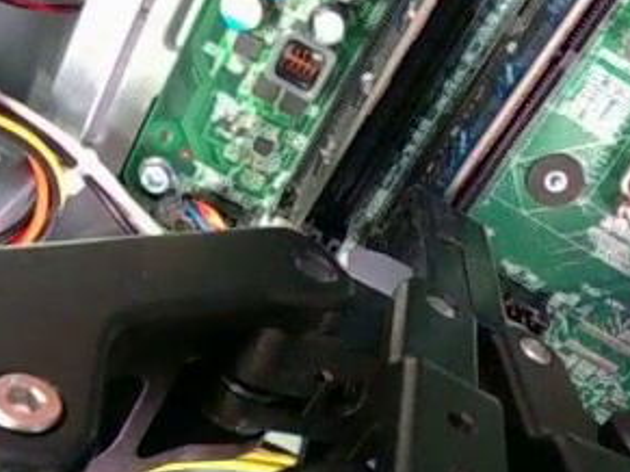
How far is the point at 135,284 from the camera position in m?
0.10

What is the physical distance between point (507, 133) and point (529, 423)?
0.08 meters

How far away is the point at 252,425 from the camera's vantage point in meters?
0.11

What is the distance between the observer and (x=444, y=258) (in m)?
0.15

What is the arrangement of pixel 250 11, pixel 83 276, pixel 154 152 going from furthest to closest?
pixel 154 152, pixel 250 11, pixel 83 276

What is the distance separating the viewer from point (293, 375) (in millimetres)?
111

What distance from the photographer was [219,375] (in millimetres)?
111

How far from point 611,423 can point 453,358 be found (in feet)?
0.08

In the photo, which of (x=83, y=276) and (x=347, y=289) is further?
(x=347, y=289)

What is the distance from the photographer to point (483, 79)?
16.9cm

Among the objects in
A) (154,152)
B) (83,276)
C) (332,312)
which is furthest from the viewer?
(154,152)

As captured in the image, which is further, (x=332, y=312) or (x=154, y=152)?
(x=154, y=152)

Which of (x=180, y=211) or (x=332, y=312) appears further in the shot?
(x=180, y=211)

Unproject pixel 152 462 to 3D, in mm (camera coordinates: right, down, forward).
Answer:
(-20, 28, 106)

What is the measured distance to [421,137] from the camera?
17.7 cm

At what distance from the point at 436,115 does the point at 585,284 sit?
0.171 feet

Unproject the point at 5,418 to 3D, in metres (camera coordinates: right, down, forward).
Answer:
(-0.026, 0.015, 0.072)

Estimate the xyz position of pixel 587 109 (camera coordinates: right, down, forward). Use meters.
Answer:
(0.055, -0.025, 0.171)

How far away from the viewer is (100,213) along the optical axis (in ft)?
0.68

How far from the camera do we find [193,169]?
188 millimetres

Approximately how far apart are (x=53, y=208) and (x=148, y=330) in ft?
0.28

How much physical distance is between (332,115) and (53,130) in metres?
0.06

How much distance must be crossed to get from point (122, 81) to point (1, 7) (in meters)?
0.03
